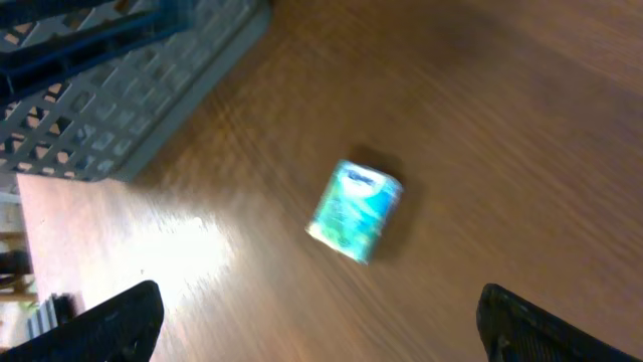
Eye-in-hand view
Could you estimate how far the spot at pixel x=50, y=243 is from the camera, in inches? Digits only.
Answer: 19.6
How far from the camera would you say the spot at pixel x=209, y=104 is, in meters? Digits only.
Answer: 0.435
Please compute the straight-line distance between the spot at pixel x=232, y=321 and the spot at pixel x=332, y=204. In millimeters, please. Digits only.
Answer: 161
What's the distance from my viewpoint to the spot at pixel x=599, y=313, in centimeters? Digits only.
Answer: 21.3
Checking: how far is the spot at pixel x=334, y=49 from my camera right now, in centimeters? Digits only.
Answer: 37.3
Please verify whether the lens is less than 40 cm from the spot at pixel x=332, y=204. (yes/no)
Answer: yes
